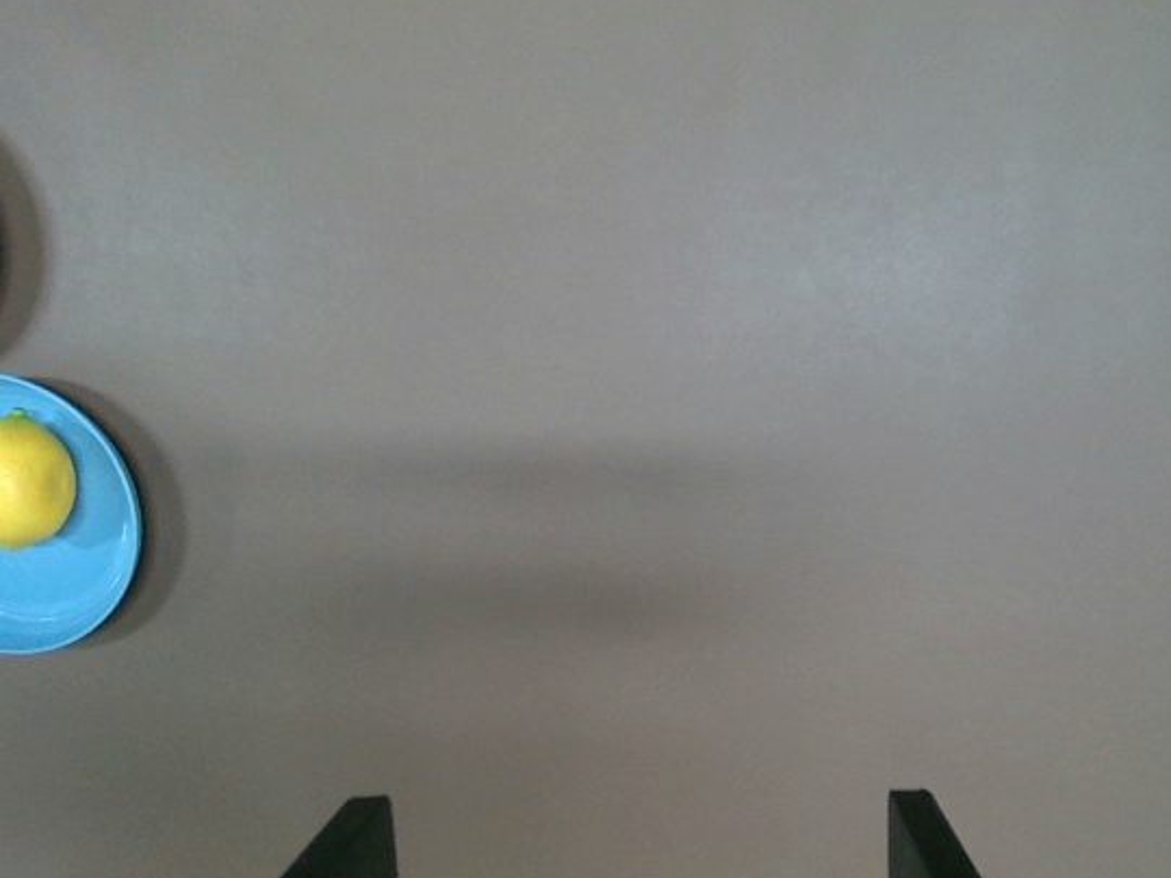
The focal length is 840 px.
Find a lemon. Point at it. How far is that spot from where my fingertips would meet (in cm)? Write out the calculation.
Where the fingertips would meet: pixel (644, 803), depth: about 16.4 cm
Lemon: pixel (35, 462), depth: about 53.3 cm
Forward = object depth - fingertip depth = 53.3 - 16.4 = 36.9 cm
Right of the fingertips: about -41.5 cm
Down from the fingertips: about -8.2 cm
Total distance = sqrt(forward^2 + right^2 + down^2) = sqrt(36.9^2 + (-41.5)^2 + (-8.2)^2) = 56.1 cm
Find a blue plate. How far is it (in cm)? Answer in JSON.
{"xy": [66, 582], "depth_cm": 59.1}
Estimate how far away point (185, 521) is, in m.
0.598
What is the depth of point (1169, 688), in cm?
57.7
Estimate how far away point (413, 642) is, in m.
0.603
